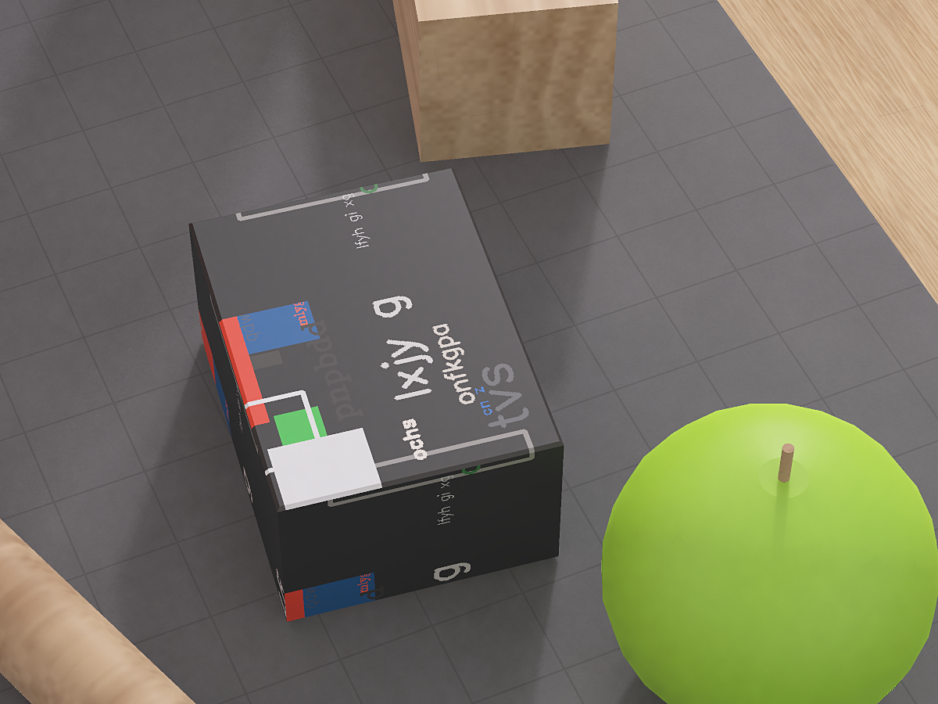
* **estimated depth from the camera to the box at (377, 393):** 61.1 cm
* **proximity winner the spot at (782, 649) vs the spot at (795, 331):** The spot at (782, 649)
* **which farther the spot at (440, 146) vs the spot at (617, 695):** The spot at (440, 146)
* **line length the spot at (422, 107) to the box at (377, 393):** 11.7 cm
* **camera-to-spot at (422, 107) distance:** 70.2 cm
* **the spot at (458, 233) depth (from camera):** 64.1 cm
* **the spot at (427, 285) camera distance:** 63.1 cm
